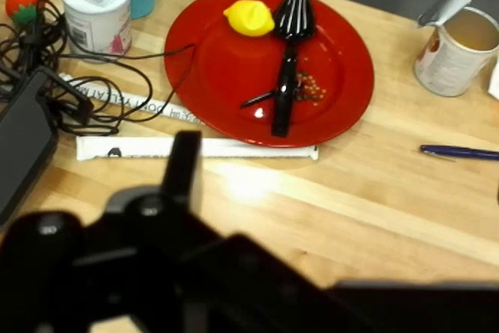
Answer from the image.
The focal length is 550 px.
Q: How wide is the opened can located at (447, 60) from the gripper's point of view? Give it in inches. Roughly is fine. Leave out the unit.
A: 5
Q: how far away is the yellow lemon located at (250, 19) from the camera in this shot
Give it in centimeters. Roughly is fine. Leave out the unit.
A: 70
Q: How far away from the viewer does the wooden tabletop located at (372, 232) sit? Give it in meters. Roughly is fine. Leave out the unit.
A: 0.59
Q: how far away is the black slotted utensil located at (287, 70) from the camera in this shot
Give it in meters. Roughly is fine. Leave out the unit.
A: 0.68
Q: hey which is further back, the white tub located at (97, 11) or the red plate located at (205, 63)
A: red plate
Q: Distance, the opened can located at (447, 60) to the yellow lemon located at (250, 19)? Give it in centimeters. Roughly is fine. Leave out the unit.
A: 25
